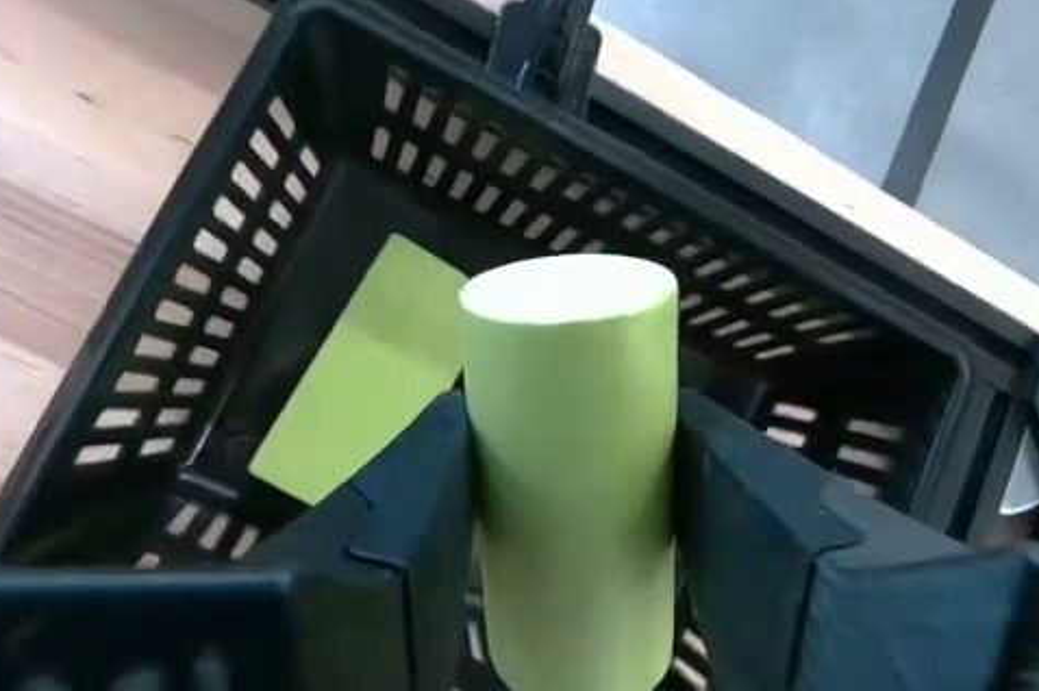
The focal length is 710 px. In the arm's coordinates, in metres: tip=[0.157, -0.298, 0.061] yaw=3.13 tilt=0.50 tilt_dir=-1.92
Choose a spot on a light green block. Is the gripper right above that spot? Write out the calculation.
Light green block: pixel (385, 363)
Where the gripper would land: (570, 420)
Gap right in the image ≈ -0.027 m
Gap up in the image ≈ 0.010 m
Image right, in the arm's axes = (cos(yaw), sin(yaw)) = (cos(3.13), sin(3.13)) = (-1.000, 0.012)
Image up, in the arm's axes = (-sin(yaw), cos(yaw)) = (-0.012, -1.000)
Move = gap right × image right + gap up × image up = -0.027 × (-1.000, 0.012) + 0.010 × (-0.012, -1.000) = (0.027, -0.010) m
Target = tip + move = (0.157, -0.298) + (0.027, -0.010) = (0.184, -0.308) m
Length of the move = √(0.027² + (-0.010)²) = 0.029 m
Lined up (within 0.02 m)? 0.029 ≥ 0.02, so no
